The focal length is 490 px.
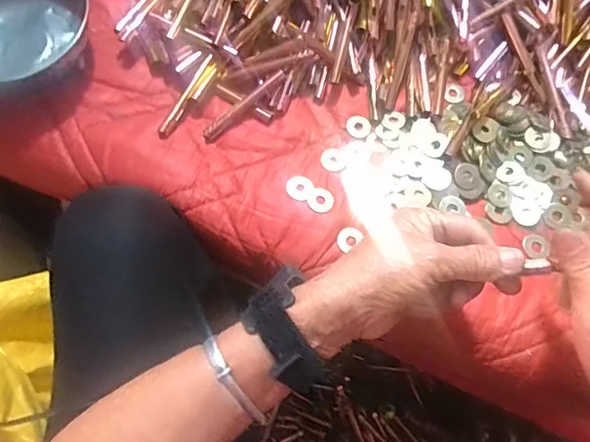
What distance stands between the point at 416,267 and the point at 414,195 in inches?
5.41

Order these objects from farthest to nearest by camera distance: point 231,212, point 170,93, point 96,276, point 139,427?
point 170,93
point 231,212
point 96,276
point 139,427

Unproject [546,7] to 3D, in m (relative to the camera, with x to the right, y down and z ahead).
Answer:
(0.223, -0.189, 0.423)

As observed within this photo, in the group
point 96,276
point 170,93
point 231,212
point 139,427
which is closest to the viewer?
point 139,427

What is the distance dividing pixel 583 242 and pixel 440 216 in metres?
0.083

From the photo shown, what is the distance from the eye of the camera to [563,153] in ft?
1.392

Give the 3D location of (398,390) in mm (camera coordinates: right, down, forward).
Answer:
(151, 246, 739)

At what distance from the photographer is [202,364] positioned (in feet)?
1.011

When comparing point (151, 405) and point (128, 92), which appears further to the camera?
point (128, 92)

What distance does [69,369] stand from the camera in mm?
364

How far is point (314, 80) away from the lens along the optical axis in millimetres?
455

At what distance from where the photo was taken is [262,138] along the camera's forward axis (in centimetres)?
43.9

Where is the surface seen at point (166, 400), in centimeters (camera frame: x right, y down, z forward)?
(-7.5, 10.5, 29.9)

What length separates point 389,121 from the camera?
0.447 metres

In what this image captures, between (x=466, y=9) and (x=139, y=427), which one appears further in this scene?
(x=466, y=9)

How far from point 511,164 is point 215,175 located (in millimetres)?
258

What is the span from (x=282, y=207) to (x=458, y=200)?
0.485 feet

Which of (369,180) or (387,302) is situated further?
(369,180)

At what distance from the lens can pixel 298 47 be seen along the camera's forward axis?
439mm

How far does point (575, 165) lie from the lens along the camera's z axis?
42.3 centimetres

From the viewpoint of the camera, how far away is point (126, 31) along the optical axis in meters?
0.442

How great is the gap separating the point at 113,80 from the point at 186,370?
28.5 cm

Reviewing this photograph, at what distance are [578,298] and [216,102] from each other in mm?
326
